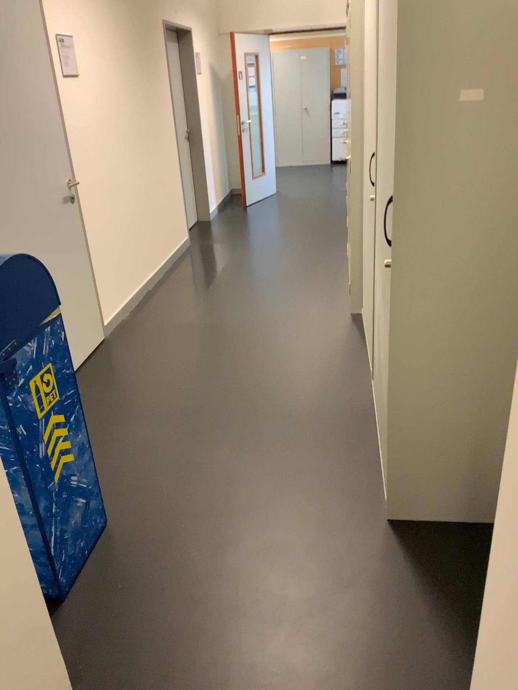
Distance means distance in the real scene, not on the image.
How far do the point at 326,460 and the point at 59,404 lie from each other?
1.16 meters

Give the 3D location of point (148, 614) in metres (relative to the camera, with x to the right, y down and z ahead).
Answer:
(-0.34, 0.86, 1.77)

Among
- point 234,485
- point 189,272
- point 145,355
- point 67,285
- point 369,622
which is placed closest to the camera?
point 369,622

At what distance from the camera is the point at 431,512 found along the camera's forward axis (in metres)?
2.06

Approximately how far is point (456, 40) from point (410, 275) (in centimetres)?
63

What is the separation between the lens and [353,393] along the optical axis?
295cm

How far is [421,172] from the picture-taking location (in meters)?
1.59

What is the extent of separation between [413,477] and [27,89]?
2516 millimetres

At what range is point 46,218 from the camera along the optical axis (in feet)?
9.88

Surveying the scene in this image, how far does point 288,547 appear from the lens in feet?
6.55

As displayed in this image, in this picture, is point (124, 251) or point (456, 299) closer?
point (456, 299)

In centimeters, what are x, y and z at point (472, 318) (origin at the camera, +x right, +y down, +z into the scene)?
(65, -6, 173)

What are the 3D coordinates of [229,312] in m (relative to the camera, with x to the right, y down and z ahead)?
(-0.20, -0.18, 4.08)

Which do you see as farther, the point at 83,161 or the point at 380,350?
the point at 83,161

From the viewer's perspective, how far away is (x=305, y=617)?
1.73 metres

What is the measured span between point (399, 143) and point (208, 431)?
5.32ft

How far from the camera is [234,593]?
71.9 inches

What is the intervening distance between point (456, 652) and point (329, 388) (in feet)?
5.10

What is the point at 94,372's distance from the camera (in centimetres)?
337

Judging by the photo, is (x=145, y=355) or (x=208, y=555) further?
(x=145, y=355)

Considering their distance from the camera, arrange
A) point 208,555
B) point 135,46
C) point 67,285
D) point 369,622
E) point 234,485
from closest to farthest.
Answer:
point 369,622
point 208,555
point 234,485
point 67,285
point 135,46

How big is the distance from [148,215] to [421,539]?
348 cm

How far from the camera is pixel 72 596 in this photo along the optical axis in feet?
6.12
